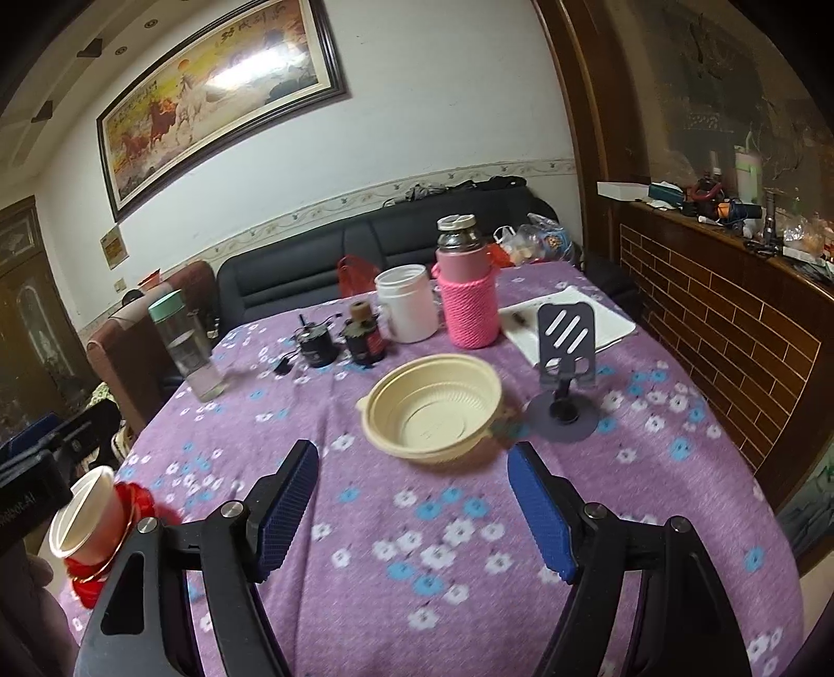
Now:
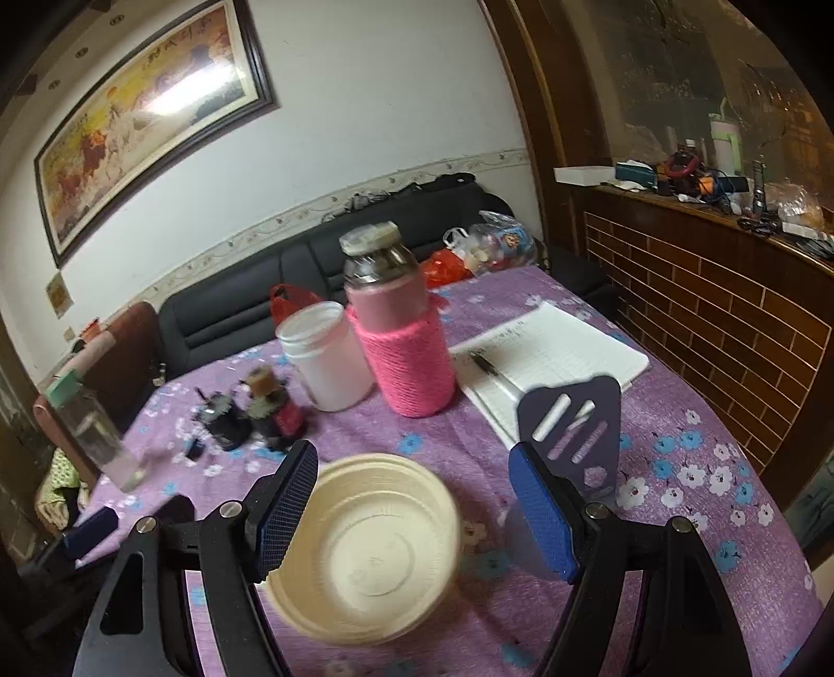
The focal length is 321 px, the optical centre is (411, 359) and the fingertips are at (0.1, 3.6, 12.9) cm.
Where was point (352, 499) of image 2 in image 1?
[427, 387]
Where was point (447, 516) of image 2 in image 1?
[495, 393]
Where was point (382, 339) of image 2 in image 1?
[458, 287]
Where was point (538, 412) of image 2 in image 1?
[548, 319]
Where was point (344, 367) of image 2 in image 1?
[421, 311]
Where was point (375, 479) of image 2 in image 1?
[447, 373]
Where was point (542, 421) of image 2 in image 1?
[550, 325]
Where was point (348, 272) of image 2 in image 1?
[439, 241]
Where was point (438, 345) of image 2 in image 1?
[492, 296]
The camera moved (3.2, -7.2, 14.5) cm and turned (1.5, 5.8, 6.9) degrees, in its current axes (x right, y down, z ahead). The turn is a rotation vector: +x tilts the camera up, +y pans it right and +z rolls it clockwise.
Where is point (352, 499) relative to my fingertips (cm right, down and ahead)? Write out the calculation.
In image 1: (427, 387)
Lens distortion: too large to triangulate
Depth ≈ 24.3 cm
Right of the camera ≈ -4.9 cm
Down from the camera ≈ 11.5 cm
From the fingertips = (right, down, depth) - fingertips = (-4.9, 11.5, 24.3) - (0.1, 3.6, 12.9) = (-5.0, 7.9, 11.4) cm
Between the fingers? no
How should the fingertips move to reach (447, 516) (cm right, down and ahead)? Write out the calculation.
In image 1: (495, 393)
Lens distortion: too large to triangulate
Depth ≈ 18.0 cm
Right of the camera ≈ 2.2 cm
Down from the camera ≈ 9.7 cm
From the fingertips = (right, down, depth) - fingertips = (2.2, 9.7, 18.0) - (0.1, 3.6, 12.9) = (2.1, 6.1, 5.1) cm
Between the fingers? no
